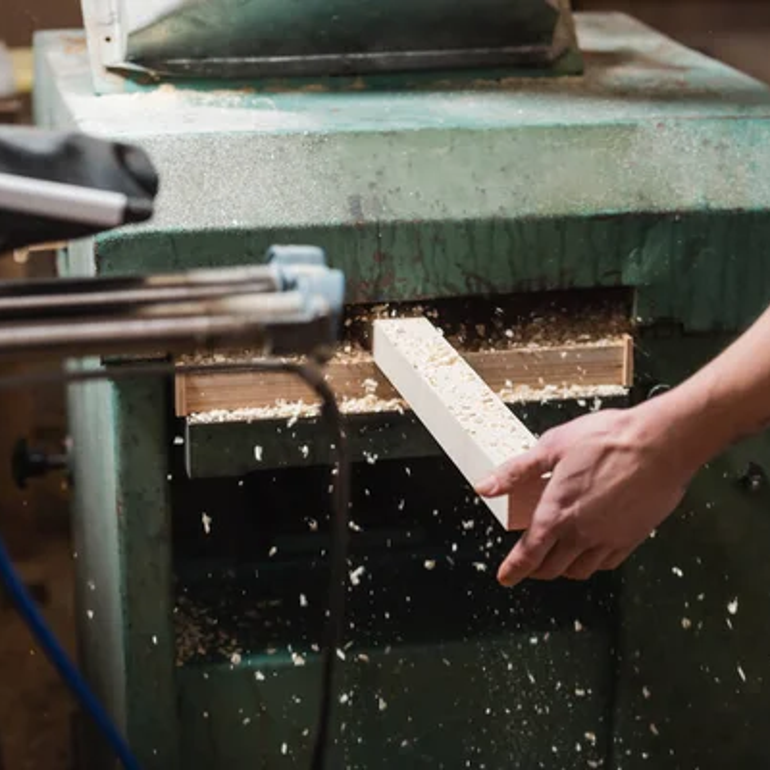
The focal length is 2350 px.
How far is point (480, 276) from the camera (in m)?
2.63
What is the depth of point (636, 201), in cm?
265.5
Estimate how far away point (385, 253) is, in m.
2.59
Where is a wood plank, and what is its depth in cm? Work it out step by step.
Position in the image: (372, 382)
Edge pixels: (176, 393), (630, 359)
Apparent span = sqrt((630 - 176)**2 + (393 - 359)**2) = 455 px
Actual span ~ 51.0 cm
Depth = focal length * actual span / apparent span = 2350 * 51.0 / 455 = 263.4 cm
